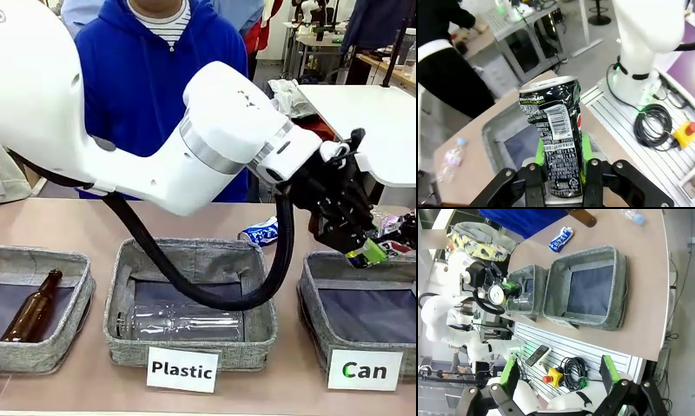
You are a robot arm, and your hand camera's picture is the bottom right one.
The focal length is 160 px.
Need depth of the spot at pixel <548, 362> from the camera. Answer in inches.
About 34.1 in.
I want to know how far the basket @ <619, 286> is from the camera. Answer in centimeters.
About 37.6 cm.
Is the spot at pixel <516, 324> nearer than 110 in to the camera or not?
Yes.
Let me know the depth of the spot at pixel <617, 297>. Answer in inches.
About 14.7 in.
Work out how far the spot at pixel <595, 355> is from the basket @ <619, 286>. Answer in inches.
About 13.9 in.
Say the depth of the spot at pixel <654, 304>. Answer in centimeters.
About 34.5 cm.
